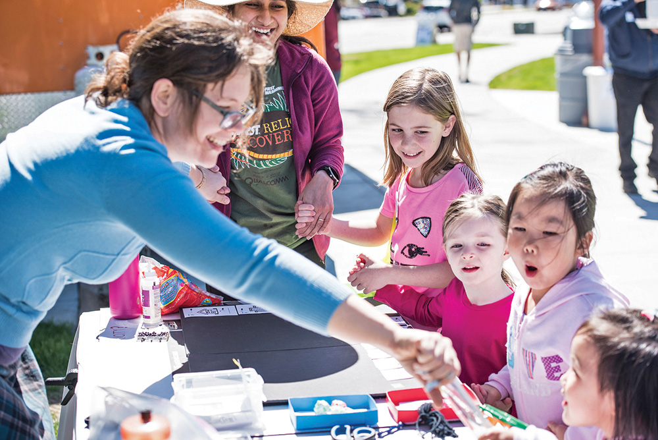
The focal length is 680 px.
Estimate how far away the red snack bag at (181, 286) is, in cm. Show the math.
Endpoints: (141, 255), (219, 304)
Actual span: about 32.2 cm
Span in the image = sqrt((219 - 141)^2 + (304 - 255)^2) = 92 px
Distance = focal length * actual span / span in the image = 680 * 32.2 / 92 = 238.0 cm
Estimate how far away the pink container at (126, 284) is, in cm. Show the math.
Endpoints: (137, 255), (140, 315)
Actual span: about 20.7 cm
Span in the image = sqrt((140 - 137)^2 + (315 - 255)^2) = 60 px
Distance = focal length * actual span / span in the image = 680 * 20.7 / 60 = 234.6 cm
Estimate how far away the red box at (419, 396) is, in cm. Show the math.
Endpoints: (388, 408), (479, 401)
Actual span: about 23.0 cm
Span in the image = sqrt((479 - 388)^2 + (408 - 401)^2) = 91 px
Distance = focal length * actual span / span in the image = 680 * 23.0 / 91 = 171.9 cm
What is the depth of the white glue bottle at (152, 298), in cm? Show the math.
Endpoints: (150, 270), (152, 327)
Actual span: about 18.9 cm
Span in the image = sqrt((152 - 150)^2 + (327 - 270)^2) = 57 px
Distance = focal length * actual span / span in the image = 680 * 18.9 / 57 = 225.5 cm
